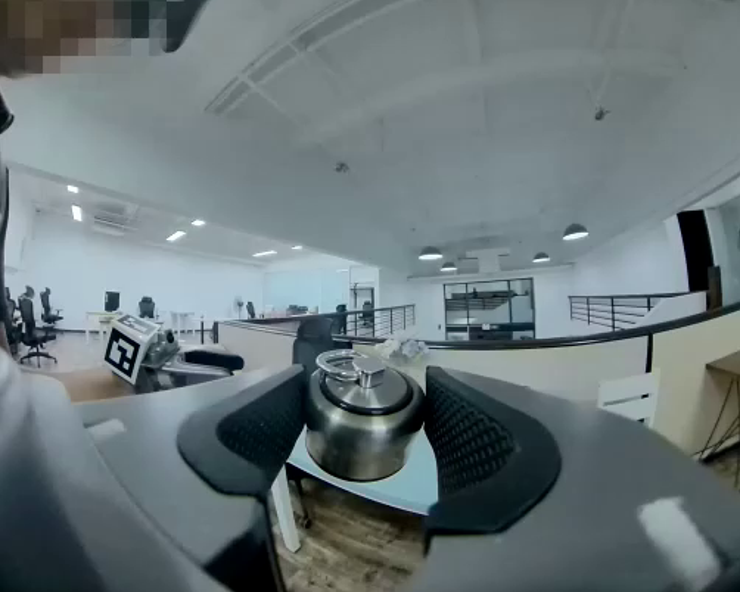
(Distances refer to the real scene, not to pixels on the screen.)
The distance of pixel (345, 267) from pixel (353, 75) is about 5.22 m.
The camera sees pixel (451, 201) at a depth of 4.48 m.
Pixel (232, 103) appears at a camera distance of 1.64 m.
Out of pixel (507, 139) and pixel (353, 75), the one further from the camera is pixel (507, 139).
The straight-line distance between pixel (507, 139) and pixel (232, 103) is 3.88 m.
